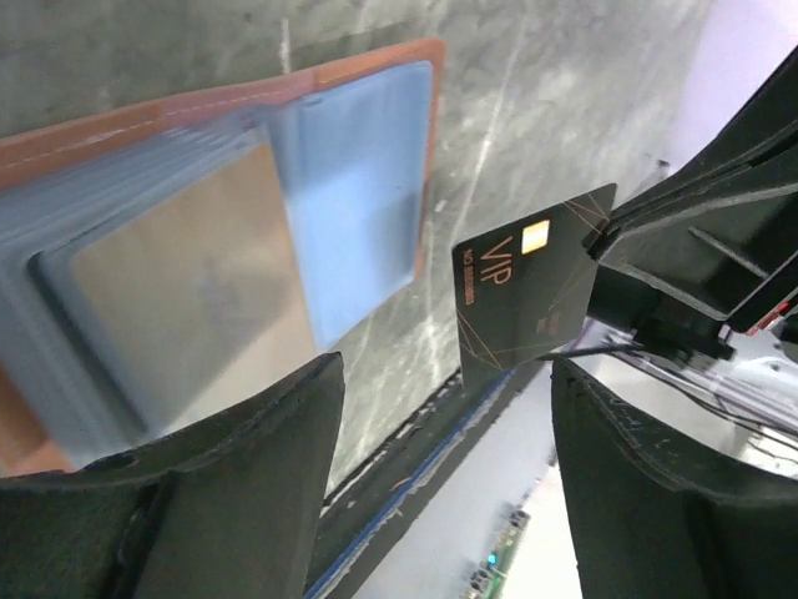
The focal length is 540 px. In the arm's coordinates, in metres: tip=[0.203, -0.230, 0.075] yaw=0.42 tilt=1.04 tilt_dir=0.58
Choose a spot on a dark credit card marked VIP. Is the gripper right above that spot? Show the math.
Dark credit card marked VIP: pixel (525, 268)
Spot straight below the gripper: (307, 299)
Offset right in the picture ≈ 0.039 m
Offset up in the picture ≈ 0.009 m
Picture right, in the arm's axes = (cos(yaw), sin(yaw)) = (cos(0.42), sin(0.42)) = (0.913, 0.408)
Picture up, in the arm's axes = (-sin(yaw), cos(yaw)) = (-0.408, 0.913)
Move = offset right × picture right + offset up × picture up = 0.039 × (0.913, 0.408) + 0.009 × (-0.408, 0.913) = (0.032, 0.024) m
Goal = tip + move = (0.203, -0.230) + (0.032, 0.024) = (0.235, -0.206) m
Distance to move = √(0.032² + 0.024²) = 0.040 m
Lined up (within 0.02 m)? 0.040 ≥ 0.02, so no
